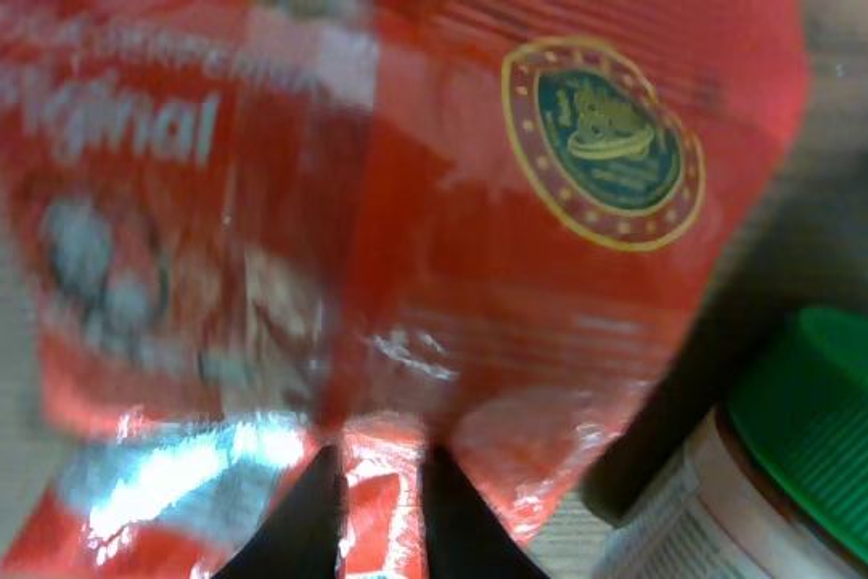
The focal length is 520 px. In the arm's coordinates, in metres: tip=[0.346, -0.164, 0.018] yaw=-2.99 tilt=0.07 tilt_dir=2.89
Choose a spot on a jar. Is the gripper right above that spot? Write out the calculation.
Jar: at (761, 505)
Going straight down, the gripper lands at: (367, 411)
Error right in the image: about 0.068 m
Error up in the image: about 0.000 m
Image right, in the arm's axes = (cos(yaw), sin(yaw)) = (cos(-2.99), sin(-2.99)) = (-0.989, -0.151)
Image up, in the arm's axes = (-sin(yaw), cos(yaw)) = (0.151, -0.989)
Move = error right * image right + error up * image up = 0.068 * (-0.989, -0.151) + 0.000 * (0.151, -0.989) = (-0.067, -0.010) m
Goal = tip + move = (0.346, -0.164) + (-0.067, -0.010) = (0.279, -0.174) m
Length of the move = sqrt((-0.067)^2 + (-0.010)^2) = 0.068 m
Lined up (within 0.02 m)? 0.068 >= 0.02, so no
